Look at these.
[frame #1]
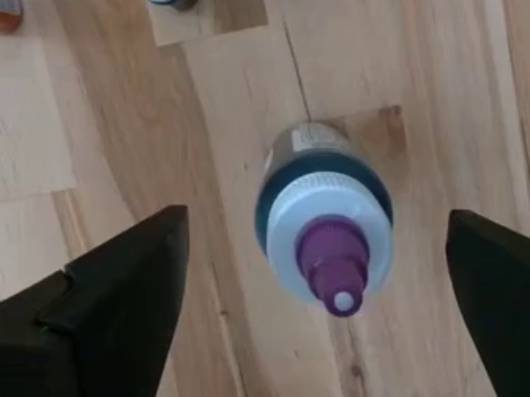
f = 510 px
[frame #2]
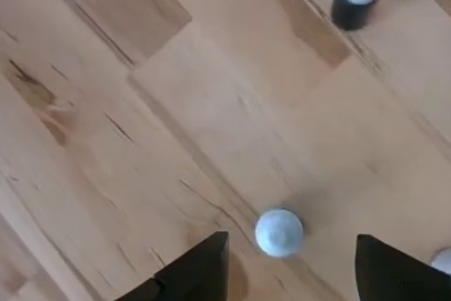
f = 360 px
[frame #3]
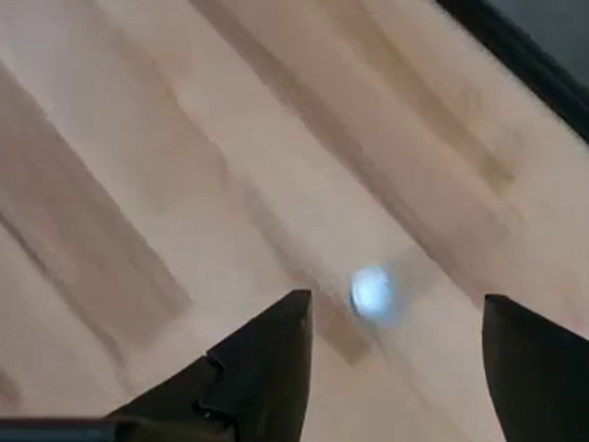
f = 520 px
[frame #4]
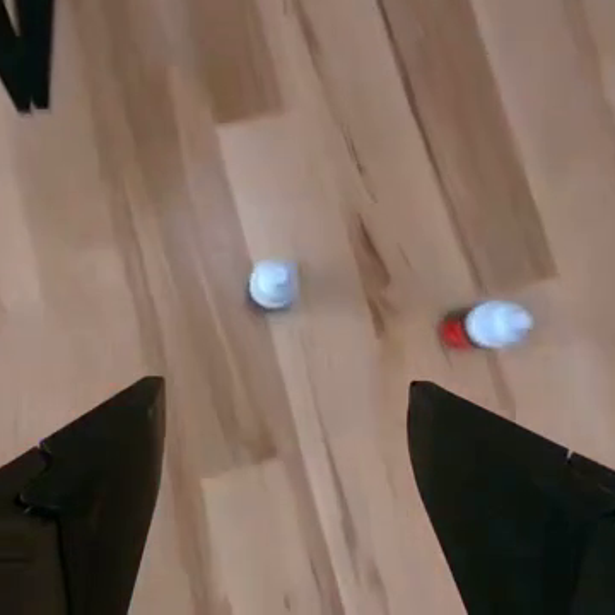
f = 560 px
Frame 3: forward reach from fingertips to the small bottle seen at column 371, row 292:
7 centimeters
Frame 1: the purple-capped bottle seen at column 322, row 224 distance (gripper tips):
1 centimeter
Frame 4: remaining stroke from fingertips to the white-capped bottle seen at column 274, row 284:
9 centimeters
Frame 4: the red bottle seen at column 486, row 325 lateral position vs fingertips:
right 8 centimeters
